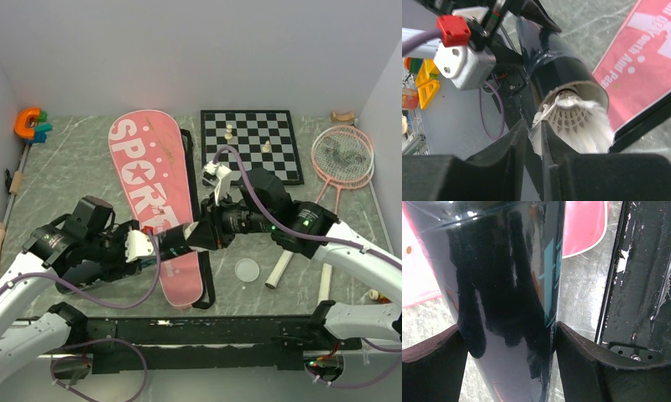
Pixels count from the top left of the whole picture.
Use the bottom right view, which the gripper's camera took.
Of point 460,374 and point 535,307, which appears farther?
point 460,374

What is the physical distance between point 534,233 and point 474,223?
0.078 ft

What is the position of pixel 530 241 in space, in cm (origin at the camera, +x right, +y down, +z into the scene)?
(-0.3, -2.5, 7.6)

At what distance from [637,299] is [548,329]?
20.0 centimetres

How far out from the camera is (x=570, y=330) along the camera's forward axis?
0.12 meters

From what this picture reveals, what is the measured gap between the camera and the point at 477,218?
6.4 cm

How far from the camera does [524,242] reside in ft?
0.24

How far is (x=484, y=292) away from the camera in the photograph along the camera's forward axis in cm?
8.3

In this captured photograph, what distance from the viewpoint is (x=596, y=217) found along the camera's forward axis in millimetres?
231

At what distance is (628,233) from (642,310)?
0.11 meters

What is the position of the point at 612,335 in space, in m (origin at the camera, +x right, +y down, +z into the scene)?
(0.112, 0.050, 0.276)

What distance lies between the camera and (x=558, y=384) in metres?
0.30

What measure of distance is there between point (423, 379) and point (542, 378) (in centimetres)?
9.1

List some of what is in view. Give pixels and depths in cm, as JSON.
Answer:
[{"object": "tube", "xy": [507, 285], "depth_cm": 8.3}]

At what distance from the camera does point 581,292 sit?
270 millimetres

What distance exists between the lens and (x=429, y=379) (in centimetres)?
7.7

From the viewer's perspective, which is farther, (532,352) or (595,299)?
(595,299)

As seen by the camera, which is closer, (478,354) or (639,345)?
(478,354)
